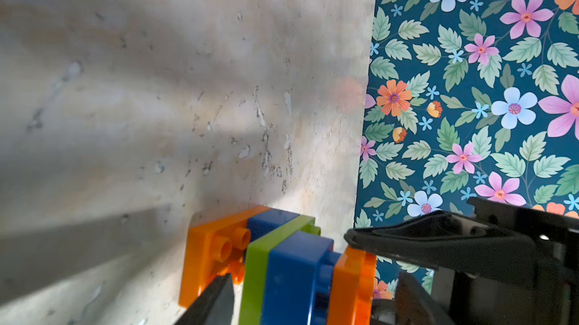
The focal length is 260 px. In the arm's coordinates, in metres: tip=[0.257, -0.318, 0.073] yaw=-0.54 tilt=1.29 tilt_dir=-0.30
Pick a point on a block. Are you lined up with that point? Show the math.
Block: at (304, 259)
Going straight down, the gripper lands at: (300, 283)
Offset right in the picture ≈ 0.003 m
Offset up in the picture ≈ 0.008 m
Picture right, in the arm's axes = (cos(yaw), sin(yaw)) = (cos(-0.54), sin(-0.54)) = (0.858, -0.514)
Picture up, in the arm's axes = (-sin(yaw), cos(yaw)) = (0.514, 0.858)
Move = offset right × picture right + offset up × picture up = 0.003 × (0.858, -0.514) + 0.008 × (0.514, 0.858) = (0.007, 0.005) m
Goal = tip + move = (0.257, -0.318) + (0.007, 0.005) = (0.264, -0.313) m
Length of the move = √(0.007² + 0.005²) = 0.009 m
Lined up (within 0.02 m)? 0.009 < 0.02, so yes
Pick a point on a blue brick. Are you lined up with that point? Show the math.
Blue brick: at (273, 218)
Going straight down, the gripper lands at: (300, 283)
Offset right in the picture ≈ 0.039 m (as if seen from straight overhead; perspective puts the point's pixel left of the landing spot)
Offset up in the picture ≈ -0.001 m
Picture right, in the arm's axes = (cos(yaw), sin(yaw)) = (cos(-0.54), sin(-0.54)) = (0.858, -0.514)
Picture up, in the arm's axes = (-sin(yaw), cos(yaw)) = (0.514, 0.858)
Move = offset right × picture right + offset up × picture up = 0.039 × (0.858, -0.514) + (-0.001) × (0.514, 0.858) = (0.033, -0.021) m
Goal = tip + move = (0.257, -0.318) + (0.033, -0.021) = (0.290, -0.339) m
Length of the move = √(0.033² + (-0.021)²) = 0.039 m
Lined up (within 0.02 m)? 0.039 ≥ 0.02, so no
